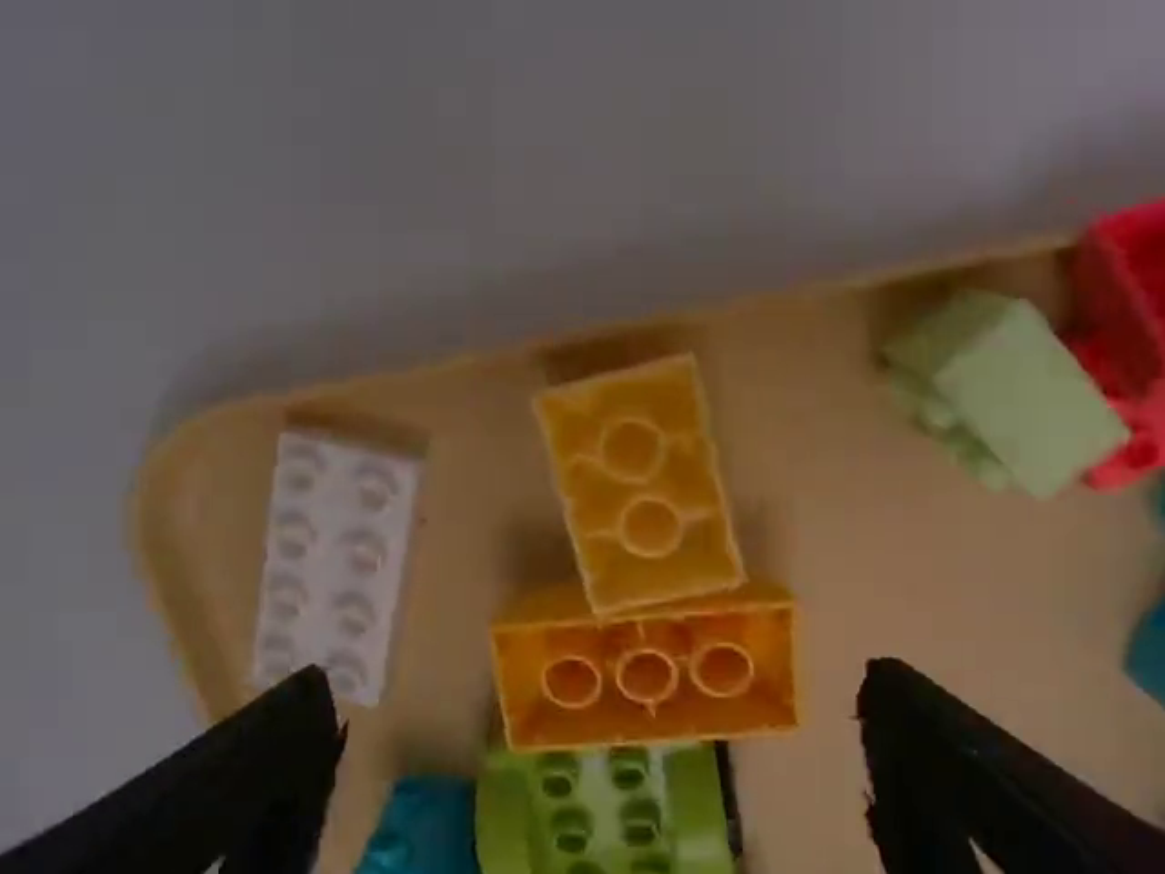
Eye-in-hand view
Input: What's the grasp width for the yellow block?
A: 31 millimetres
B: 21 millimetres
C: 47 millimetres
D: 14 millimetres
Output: A
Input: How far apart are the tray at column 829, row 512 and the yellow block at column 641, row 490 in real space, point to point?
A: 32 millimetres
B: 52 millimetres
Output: B
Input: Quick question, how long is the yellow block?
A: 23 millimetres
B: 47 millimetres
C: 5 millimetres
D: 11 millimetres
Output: B
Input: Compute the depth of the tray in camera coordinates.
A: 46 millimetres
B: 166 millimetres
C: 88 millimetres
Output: B
